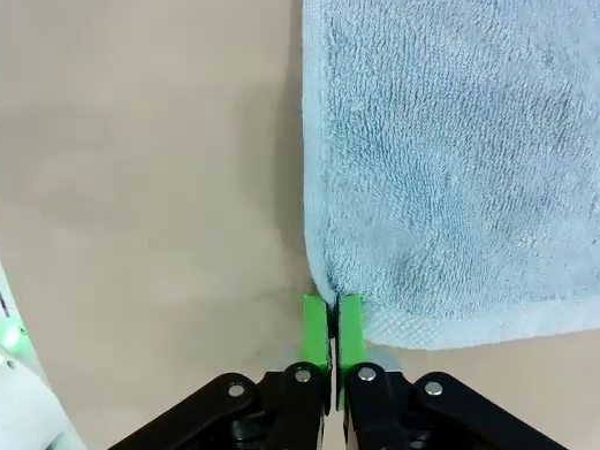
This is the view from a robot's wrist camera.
Input: Please give distance of the towel near (500, 106) from the spot at (291, 107). Report lengths in cm. Answer in JSON.
Output: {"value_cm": 7.1}
Input: I need to know if the towel near (500, 106) is closer than 26 centimeters to the camera. Answer in JSON.
Output: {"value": true}
Input: what is distance of the spot at (92, 388) to the camera
Report lengths in cm. Answer in JSON.
Output: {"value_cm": 19.3}
Input: distance camera the spot at (518, 4)
Report lengths in cm. Answer in JSON.
Output: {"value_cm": 11.2}
Input: Find which of the spot at (567, 429) and the spot at (51, 109) lies farther from the camera. Answer in JSON.
Output: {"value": "spot at (567, 429)"}
Input: How far is the spot at (264, 107) from me, looking through this camera (cm)? Answer in JSON.
Output: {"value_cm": 13.2}
Input: Guess how far the spot at (291, 107) is from the lens. Report lengths in cm. Answer in JSON.
Output: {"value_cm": 13.2}
